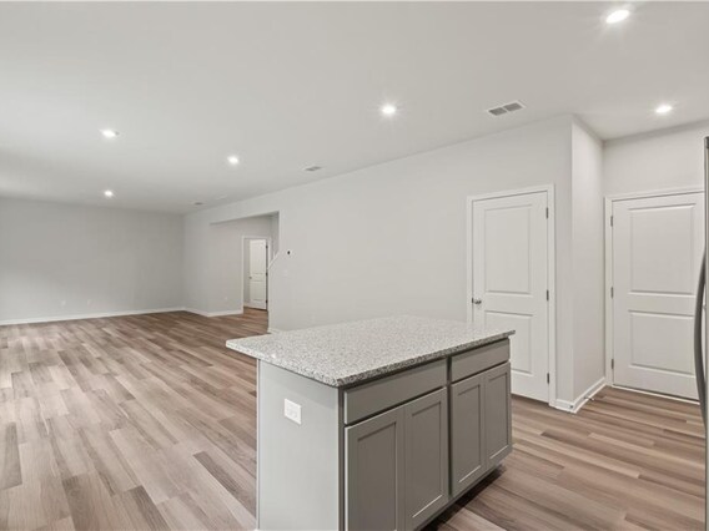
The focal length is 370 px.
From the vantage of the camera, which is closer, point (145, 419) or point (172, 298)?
point (145, 419)

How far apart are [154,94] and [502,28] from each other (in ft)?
8.50

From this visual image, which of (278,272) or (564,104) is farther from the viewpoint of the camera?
(278,272)

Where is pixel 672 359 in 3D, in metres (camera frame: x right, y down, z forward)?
(3.12, 0.92, 3.73)

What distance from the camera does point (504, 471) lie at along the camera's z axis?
2.40 m

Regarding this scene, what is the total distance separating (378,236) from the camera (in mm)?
5035

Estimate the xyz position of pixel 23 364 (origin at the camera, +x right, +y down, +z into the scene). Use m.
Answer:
(-4.39, 1.31, 4.84)

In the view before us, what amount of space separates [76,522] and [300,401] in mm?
1425

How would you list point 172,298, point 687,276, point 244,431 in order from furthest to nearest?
1. point 172,298
2. point 687,276
3. point 244,431

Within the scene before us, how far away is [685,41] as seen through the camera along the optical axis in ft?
7.66

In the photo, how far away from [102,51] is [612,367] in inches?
209

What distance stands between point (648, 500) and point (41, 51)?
453 centimetres

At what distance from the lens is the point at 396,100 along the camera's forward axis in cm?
312

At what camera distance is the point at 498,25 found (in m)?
2.14

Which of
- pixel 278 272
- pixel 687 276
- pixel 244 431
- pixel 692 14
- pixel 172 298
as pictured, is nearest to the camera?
pixel 692 14

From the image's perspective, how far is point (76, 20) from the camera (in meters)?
2.04

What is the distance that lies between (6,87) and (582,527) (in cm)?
474

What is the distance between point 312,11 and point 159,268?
952 centimetres

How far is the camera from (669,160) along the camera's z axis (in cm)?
374

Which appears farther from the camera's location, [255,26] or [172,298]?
[172,298]

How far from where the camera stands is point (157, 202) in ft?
27.2

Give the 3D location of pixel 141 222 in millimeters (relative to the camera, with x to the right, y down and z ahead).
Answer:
(-5543, -1122, 9571)

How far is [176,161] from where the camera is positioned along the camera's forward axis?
495cm
